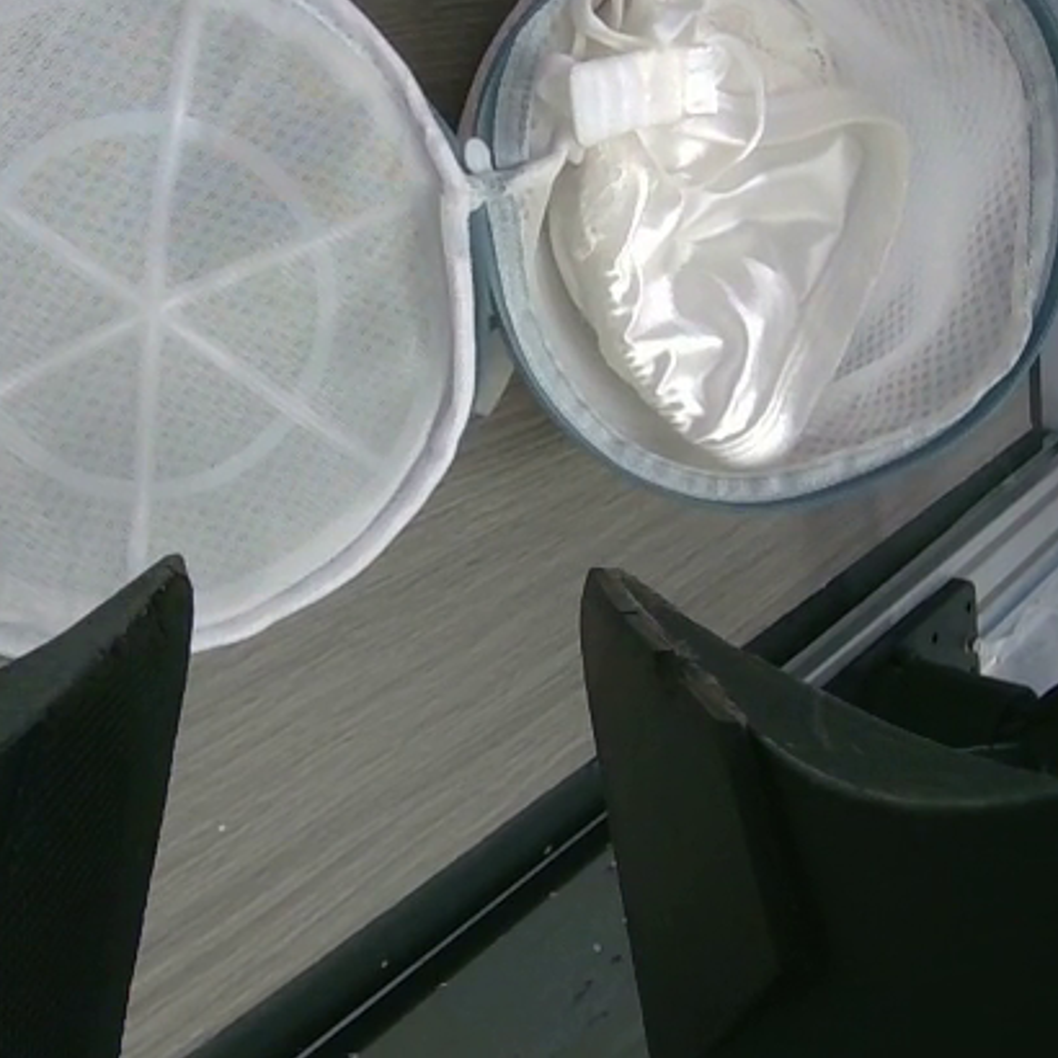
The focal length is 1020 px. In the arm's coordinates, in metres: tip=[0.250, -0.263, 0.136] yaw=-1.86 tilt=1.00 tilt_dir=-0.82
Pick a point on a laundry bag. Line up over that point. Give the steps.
Laundry bag: pixel (138, 267)
Going straight down, the gripper lands at: (93, 506)
Gap right in the picture ≈ 0.009 m
Gap up in the picture ≈ 0.056 m
Picture right, in the arm's axes = (cos(yaw), sin(yaw)) = (cos(-1.86), sin(-1.86)) = (-0.285, -0.958)
Picture up, in the arm's axes = (-sin(yaw), cos(yaw)) = (0.958, -0.285)
Move = gap right * picture right + gap up * picture up = 0.009 * (-0.285, -0.958) + 0.056 * (0.958, -0.285) = (0.051, -0.025) m
New position = tip + move = (0.250, -0.263) + (0.051, -0.025) = (0.301, -0.288) m
Length of the move = sqrt(0.051^2 + (-0.025)^2) = 0.057 m
Lined up already (within 0.02 m)? 0.057 >= 0.02, so no
